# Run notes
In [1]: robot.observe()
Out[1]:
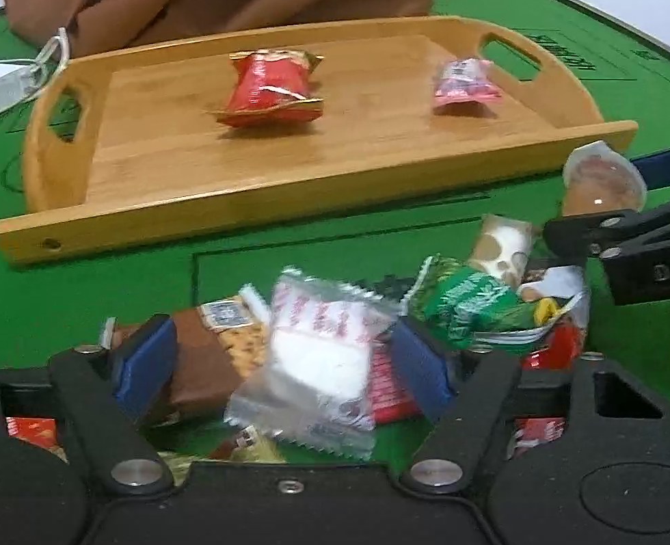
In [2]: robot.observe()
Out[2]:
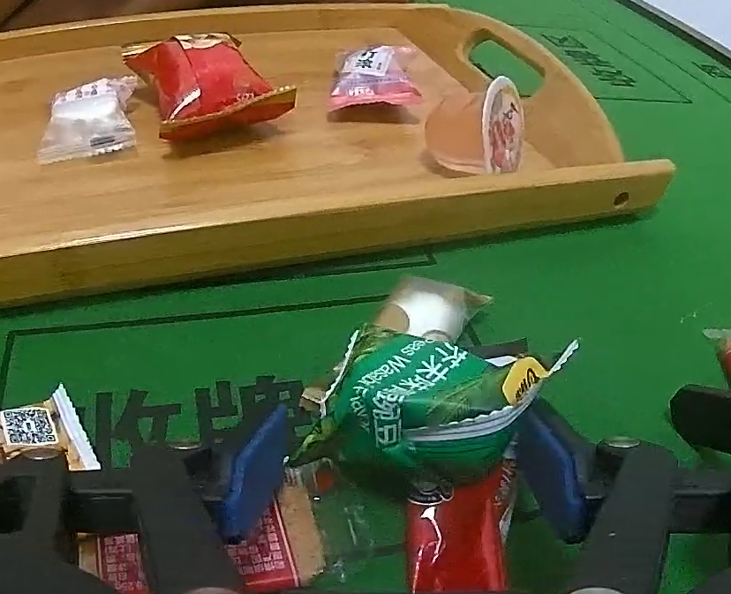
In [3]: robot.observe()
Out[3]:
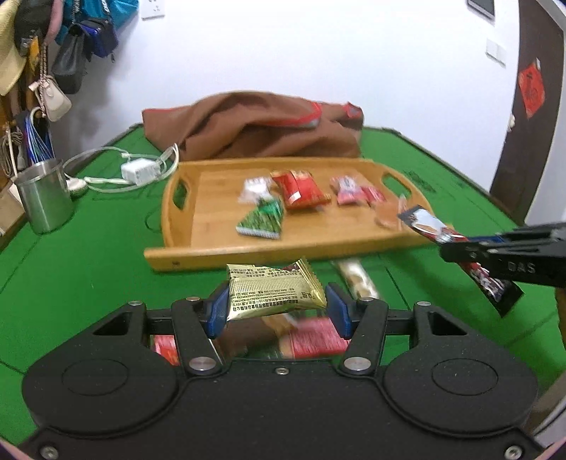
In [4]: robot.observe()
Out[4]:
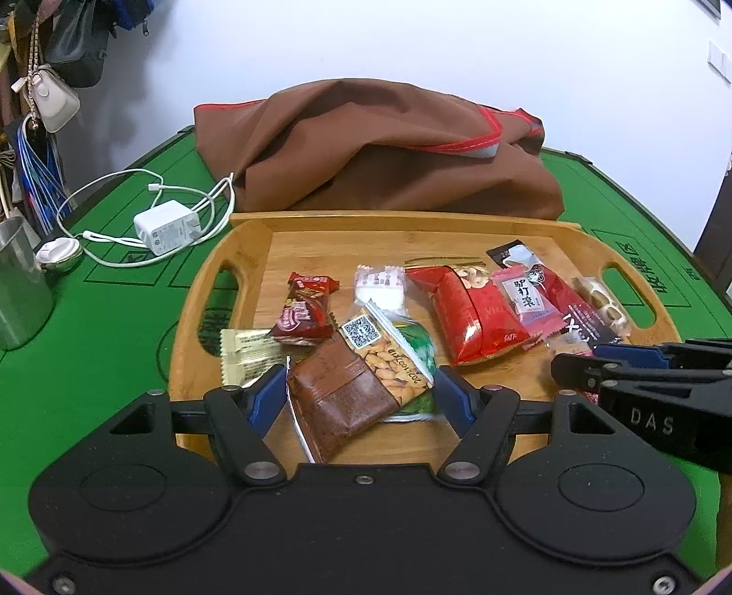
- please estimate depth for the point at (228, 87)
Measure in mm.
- 646 mm.
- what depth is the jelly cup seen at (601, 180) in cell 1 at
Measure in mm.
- 223 mm.
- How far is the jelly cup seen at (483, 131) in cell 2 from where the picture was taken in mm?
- 251 mm.
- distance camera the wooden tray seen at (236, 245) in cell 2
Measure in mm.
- 224 mm.
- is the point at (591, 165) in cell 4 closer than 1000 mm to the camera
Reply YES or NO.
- YES.
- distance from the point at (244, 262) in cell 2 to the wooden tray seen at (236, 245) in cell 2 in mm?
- 9 mm.
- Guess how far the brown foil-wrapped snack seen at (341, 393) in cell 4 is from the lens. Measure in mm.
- 147 mm.
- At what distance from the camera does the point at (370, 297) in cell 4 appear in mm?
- 223 mm.
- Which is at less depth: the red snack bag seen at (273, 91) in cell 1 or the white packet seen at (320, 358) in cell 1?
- The white packet.
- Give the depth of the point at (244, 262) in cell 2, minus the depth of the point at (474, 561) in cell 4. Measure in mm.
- 194 mm.
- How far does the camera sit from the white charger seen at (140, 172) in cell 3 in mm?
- 410 mm.
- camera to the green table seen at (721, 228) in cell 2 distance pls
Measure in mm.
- 297 mm.
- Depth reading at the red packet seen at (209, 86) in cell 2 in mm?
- 278 mm.
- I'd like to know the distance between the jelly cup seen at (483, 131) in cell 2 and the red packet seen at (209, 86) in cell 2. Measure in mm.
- 122 mm.
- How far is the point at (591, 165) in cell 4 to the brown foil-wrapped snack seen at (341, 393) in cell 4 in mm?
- 843 mm.
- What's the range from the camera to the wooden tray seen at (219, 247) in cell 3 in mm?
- 252 mm.
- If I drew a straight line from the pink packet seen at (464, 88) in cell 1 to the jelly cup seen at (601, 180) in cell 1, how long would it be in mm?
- 129 mm.
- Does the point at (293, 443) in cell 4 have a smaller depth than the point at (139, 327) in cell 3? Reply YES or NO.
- NO.
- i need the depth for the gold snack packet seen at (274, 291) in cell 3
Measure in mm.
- 146 mm.
